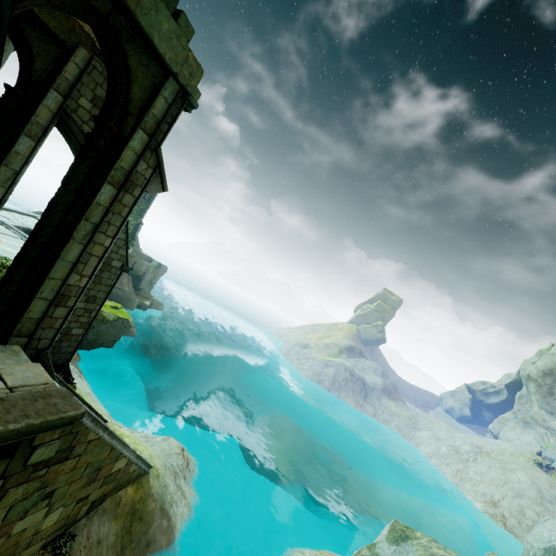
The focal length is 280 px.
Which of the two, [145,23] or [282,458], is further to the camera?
[282,458]

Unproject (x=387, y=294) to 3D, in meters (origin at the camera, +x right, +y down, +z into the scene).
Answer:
(30.36, 4.68, 76.81)

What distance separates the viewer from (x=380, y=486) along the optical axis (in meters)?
28.7

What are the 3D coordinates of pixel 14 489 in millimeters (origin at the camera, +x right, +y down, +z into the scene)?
(-4839, 3882, 5102)

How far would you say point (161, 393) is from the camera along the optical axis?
2828cm

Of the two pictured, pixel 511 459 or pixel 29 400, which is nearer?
pixel 29 400

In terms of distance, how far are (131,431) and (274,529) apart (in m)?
7.74

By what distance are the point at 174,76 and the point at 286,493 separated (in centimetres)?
1897

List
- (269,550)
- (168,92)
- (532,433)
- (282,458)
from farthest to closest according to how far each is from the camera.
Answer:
(532,433), (282,458), (269,550), (168,92)

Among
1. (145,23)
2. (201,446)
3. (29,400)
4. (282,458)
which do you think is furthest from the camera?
(282,458)

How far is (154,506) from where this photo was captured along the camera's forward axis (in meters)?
8.98

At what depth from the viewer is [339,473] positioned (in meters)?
29.4

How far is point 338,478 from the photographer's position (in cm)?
2898

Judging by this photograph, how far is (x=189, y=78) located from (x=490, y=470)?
147ft

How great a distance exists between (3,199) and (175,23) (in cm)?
678

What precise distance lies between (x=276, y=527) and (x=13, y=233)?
65.5ft

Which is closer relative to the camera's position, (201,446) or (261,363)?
(201,446)

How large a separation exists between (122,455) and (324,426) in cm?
3299

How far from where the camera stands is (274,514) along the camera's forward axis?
43.3 ft

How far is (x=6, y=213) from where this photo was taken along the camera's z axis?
19469 millimetres

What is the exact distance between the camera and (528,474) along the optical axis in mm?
30547

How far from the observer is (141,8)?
533 cm

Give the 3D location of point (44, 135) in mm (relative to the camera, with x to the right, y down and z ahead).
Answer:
(-6791, -4161, 8094)
